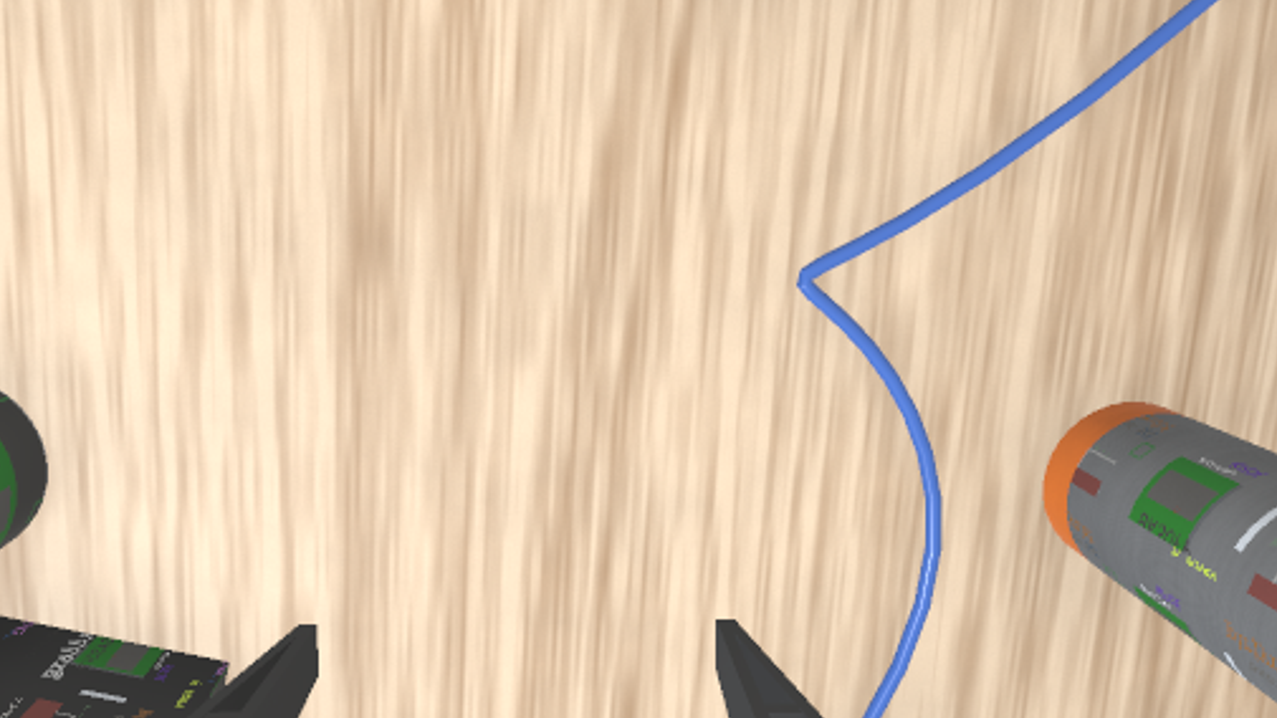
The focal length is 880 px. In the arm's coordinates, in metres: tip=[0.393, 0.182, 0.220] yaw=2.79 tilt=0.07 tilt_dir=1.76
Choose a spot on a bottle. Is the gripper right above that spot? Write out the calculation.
Bottle: at (1242, 557)
Spot straight below the gripper: (531, 384)
Gap right in the image: about 0.191 m
Gap up in the image: about -0.028 m
Image right, in the arm's axes = (cos(yaw), sin(yaw)) = (cos(2.79), sin(2.79)) = (-0.939, 0.344)
Image up, in the arm's axes = (-sin(yaw), cos(yaw)) = (-0.344, -0.939)
Move = gap right * image right + gap up * image up = 0.191 * (-0.939, 0.344) + (-0.028) * (-0.344, -0.939) = (-0.170, 0.092) m
Target = tip + move = (0.393, 0.182) + (-0.170, 0.092) = (0.223, 0.274) m
Length of the move = sqrt((-0.170)^2 + 0.092^2) = 0.193 m
Lined up (within 0.02 m)? 0.193 >= 0.02, so no
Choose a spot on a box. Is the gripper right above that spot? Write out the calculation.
Box: at (34, 691)
Spot straight below the gripper: (531, 384)
Gap right in the image: about -0.160 m
Gap up in the image: about -0.090 m
Image right, in the arm's axes = (cos(yaw), sin(yaw)) = (cos(2.79), sin(2.79)) = (-0.939, 0.344)
Image up, in the arm's axes = (-sin(yaw), cos(yaw)) = (-0.344, -0.939)
Move = gap right * image right + gap up * image up = -0.160 * (-0.939, 0.344) + (-0.090) * (-0.344, -0.939) = (0.181, 0.029) m
Target = tip + move = (0.393, 0.182) + (0.181, 0.029) = (0.574, 0.211) m
Length of the move = sqrt(0.181^2 + 0.029^2) = 0.183 m
Lined up (within 0.02 m)? 0.183 >= 0.02, so no
